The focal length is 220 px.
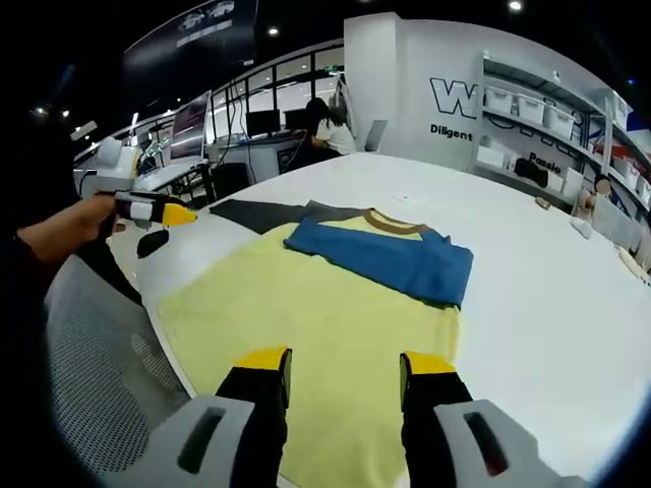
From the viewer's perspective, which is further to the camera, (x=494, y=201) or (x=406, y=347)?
(x=494, y=201)

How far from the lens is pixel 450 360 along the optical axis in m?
0.181

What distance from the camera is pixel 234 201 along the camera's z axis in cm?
54.7

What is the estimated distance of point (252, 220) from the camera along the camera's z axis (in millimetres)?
447

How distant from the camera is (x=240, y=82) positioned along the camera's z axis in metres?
3.515

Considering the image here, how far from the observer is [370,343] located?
0.210 metres

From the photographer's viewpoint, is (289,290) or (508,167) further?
(508,167)

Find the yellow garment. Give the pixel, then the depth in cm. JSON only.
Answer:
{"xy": [326, 315], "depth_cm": 24.1}

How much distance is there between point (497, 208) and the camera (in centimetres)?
51.4

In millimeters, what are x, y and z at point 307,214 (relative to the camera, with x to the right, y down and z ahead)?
(-61, -82, 432)

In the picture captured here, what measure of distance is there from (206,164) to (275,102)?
413.5cm

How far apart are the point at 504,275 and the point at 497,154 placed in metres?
1.881

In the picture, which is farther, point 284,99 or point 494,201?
point 284,99

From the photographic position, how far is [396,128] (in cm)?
230.8

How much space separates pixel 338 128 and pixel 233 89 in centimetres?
434.6

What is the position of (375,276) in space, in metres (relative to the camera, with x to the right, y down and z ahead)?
(0.052, 0.030, 0.289)

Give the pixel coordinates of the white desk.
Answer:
[530, 325]

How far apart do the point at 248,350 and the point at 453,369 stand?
0.199 m

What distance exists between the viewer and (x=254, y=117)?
2.285m
